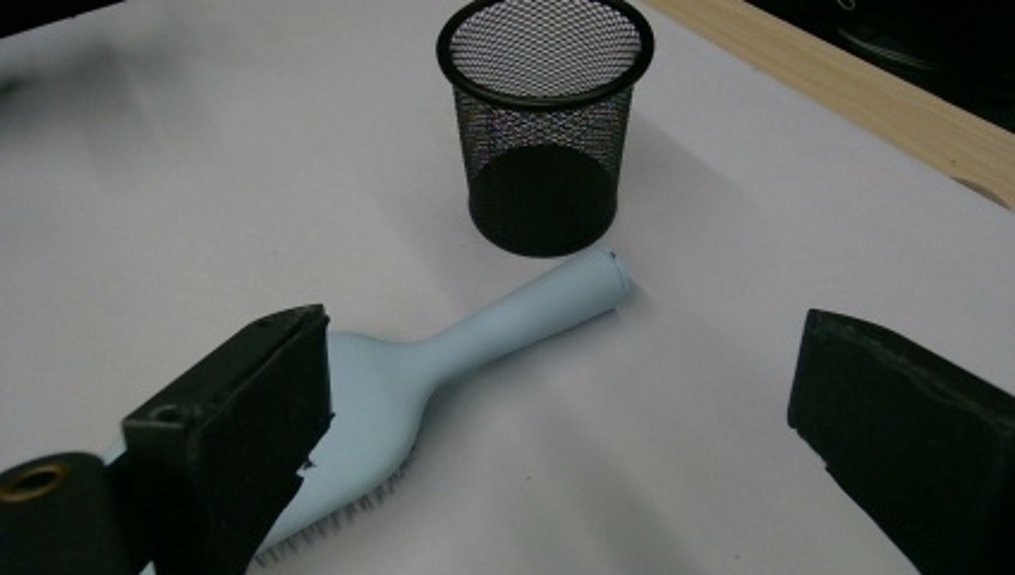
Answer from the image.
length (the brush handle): 0.099 m
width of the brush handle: 0.023 m
